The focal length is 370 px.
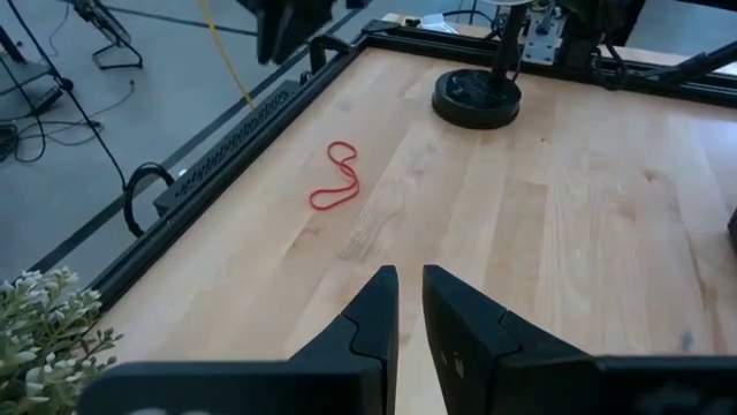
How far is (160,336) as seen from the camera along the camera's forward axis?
30.6cm

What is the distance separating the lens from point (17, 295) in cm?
17.0

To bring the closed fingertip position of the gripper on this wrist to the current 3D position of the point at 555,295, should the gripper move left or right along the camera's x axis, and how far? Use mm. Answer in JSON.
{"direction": "right", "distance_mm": 155}

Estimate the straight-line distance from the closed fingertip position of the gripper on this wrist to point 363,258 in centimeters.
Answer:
25.4

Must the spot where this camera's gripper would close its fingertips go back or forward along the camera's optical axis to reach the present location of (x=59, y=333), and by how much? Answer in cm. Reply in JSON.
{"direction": "forward", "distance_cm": 5.7}

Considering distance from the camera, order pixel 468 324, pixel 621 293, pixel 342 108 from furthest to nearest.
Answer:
pixel 342 108
pixel 621 293
pixel 468 324

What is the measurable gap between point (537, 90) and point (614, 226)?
11.38 inches

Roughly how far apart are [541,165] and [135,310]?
1.516ft

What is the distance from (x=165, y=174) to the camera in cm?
138.5

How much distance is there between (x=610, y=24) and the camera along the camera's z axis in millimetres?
547

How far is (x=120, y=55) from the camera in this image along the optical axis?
8.393ft

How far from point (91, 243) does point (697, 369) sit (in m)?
1.79

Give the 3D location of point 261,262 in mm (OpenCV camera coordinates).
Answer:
(-105, 48, 358)

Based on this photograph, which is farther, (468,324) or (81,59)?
(81,59)

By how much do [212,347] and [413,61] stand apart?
556mm

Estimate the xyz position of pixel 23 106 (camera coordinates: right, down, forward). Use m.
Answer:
(-1.920, -0.582, 2.039)

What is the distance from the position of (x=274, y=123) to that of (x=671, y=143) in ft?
1.74

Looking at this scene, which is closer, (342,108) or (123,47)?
(342,108)

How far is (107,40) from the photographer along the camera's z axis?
2728mm

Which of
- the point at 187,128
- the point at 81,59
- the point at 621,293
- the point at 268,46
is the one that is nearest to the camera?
the point at 621,293

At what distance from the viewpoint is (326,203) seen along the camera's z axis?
414mm

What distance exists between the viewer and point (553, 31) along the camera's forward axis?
0.68 metres

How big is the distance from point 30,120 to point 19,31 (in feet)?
3.44

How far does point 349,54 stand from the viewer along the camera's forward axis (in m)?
0.65

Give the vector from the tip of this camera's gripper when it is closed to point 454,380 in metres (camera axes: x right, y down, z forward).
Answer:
(0.007, 0.016, -0.032)

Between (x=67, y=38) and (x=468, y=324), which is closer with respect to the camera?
(x=468, y=324)

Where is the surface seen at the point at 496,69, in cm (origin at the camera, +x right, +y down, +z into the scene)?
(18.0, -20.5, 53.4)
